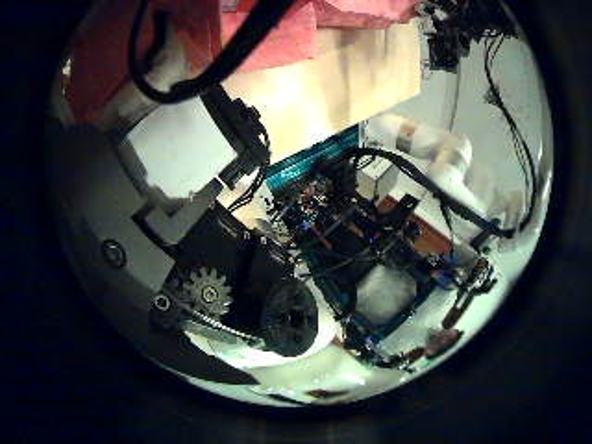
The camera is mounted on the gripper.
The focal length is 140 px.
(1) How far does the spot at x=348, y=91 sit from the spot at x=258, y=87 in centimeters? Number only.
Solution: 19.8
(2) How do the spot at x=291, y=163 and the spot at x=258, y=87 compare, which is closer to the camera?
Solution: spot at x=258, y=87
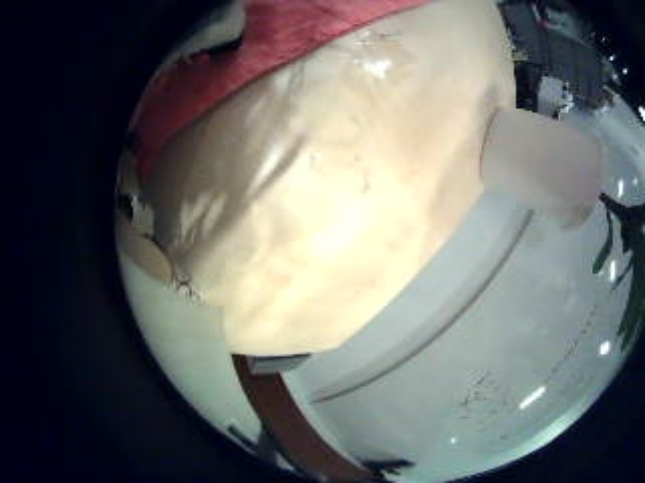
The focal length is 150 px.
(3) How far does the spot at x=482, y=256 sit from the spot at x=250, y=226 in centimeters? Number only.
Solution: 80.2
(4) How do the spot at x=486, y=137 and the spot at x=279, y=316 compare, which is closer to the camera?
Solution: spot at x=279, y=316
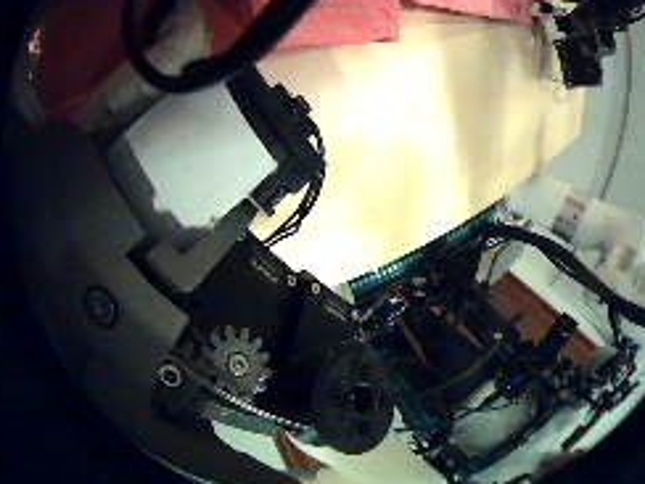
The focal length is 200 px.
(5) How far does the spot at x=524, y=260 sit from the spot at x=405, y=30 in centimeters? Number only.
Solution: 172.4
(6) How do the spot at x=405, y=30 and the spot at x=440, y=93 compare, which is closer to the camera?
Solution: spot at x=405, y=30
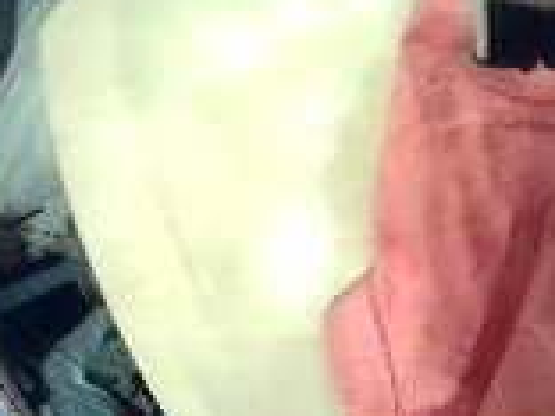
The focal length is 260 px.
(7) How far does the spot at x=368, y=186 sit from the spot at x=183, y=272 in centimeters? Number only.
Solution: 14.9
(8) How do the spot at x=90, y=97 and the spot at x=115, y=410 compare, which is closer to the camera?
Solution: spot at x=90, y=97
